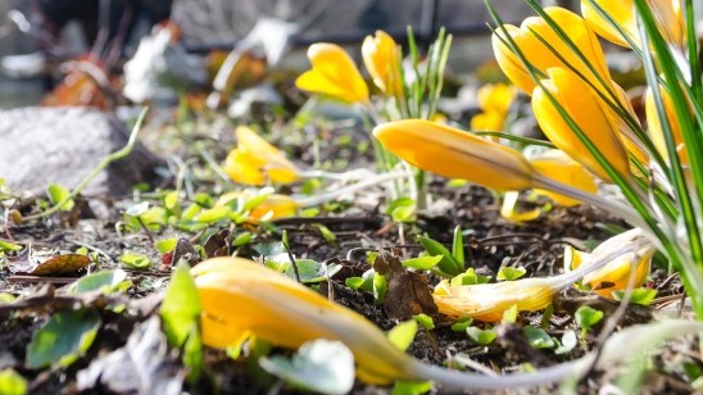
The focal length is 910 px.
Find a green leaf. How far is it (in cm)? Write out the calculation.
Pixel: (316, 367)
Opposite edges: (261, 364), (354, 369)
Size in the image = sqrt((354 - 261)^2 + (369 - 364)^2) = 93 px
Actual size ≈ 2.2 cm
Distance from the camera = focal length * actual size / size in the image = 910 * 2.2 / 93 = 21.5 cm
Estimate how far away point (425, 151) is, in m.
0.267
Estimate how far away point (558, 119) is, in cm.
27.7
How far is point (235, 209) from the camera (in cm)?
41.0
